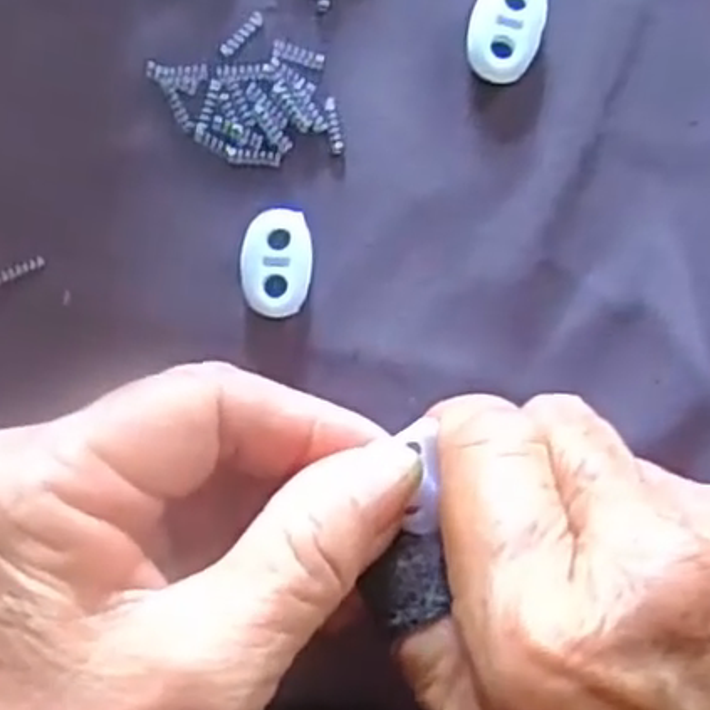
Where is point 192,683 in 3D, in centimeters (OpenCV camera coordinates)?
(-2.6, 5.3, 16.5)

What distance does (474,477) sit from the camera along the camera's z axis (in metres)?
0.188

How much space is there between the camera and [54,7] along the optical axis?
235mm

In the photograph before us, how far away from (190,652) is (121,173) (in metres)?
0.114

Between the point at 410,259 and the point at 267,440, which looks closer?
the point at 267,440

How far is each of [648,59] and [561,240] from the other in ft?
0.141

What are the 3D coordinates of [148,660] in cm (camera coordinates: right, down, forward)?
(-3.4, 5.0, 16.7)

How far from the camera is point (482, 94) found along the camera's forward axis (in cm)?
23.8

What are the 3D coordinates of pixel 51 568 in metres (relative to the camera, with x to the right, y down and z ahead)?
(-0.050, 0.035, 0.169)

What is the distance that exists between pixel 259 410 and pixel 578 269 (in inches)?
3.31

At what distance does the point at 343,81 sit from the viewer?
237mm

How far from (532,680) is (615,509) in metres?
0.033

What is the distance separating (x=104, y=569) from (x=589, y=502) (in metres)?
0.084

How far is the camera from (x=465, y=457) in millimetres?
191

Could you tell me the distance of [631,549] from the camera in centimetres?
17.2

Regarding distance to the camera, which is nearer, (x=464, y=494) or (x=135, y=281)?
(x=464, y=494)

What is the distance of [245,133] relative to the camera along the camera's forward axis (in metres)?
0.236

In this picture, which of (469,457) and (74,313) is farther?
(74,313)

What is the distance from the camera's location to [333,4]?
9.37 inches

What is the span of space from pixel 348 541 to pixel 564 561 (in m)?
0.037

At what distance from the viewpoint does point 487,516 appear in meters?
0.183
